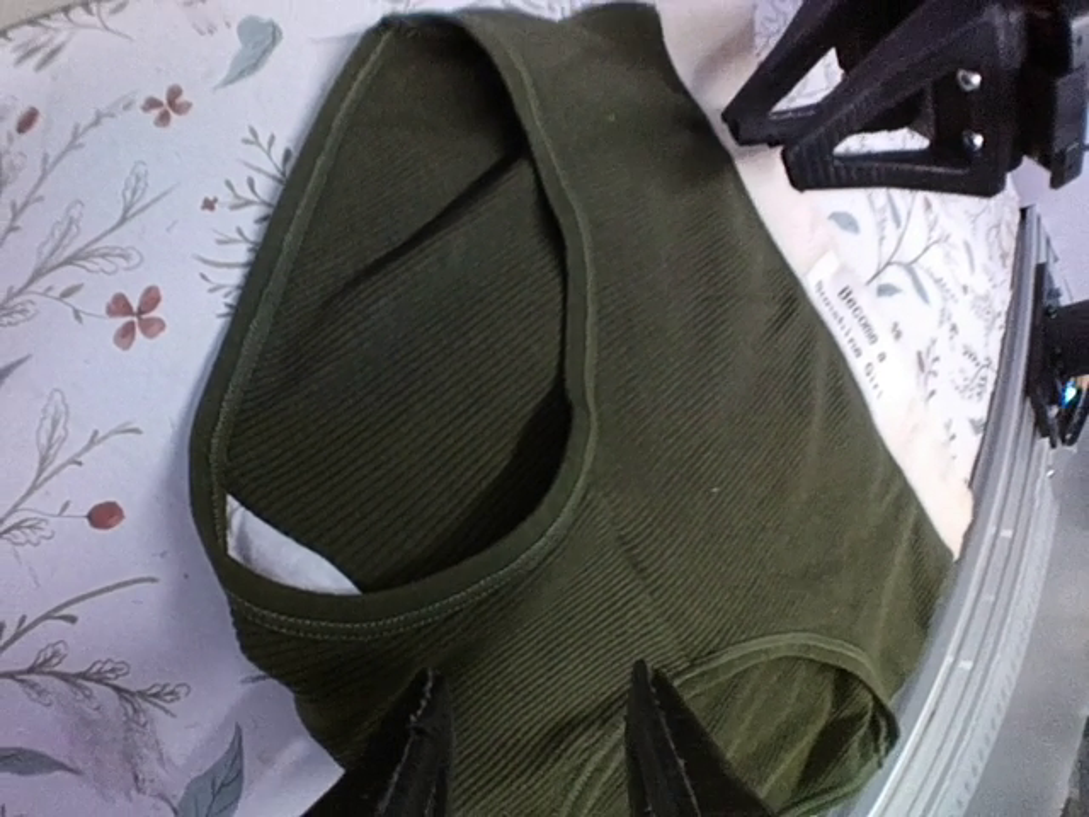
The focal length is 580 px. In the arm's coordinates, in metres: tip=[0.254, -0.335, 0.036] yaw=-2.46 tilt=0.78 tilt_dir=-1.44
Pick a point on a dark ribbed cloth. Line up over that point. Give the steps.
Dark ribbed cloth: pixel (531, 378)
Where the gripper would land: (482, 659)
Error right in the picture ~ 0.012 m
Error up in the picture ~ 0.065 m
Picture right, in the arm's axes = (cos(yaw), sin(yaw)) = (cos(-2.46), sin(-2.46)) = (-0.777, -0.630)
Picture up, in the arm's axes = (-sin(yaw), cos(yaw)) = (0.630, -0.777)
Move = error right * picture right + error up * picture up = 0.012 * (-0.777, -0.630) + 0.065 * (0.630, -0.777) = (0.032, -0.058) m
Goal = tip + move = (0.254, -0.335) + (0.032, -0.058) = (0.286, -0.393) m
Distance to move = sqrt(0.032**2 + (-0.058)**2) = 0.066 m
Lined up before the move (within 0.02 m)? 0.066 >= 0.02, so no
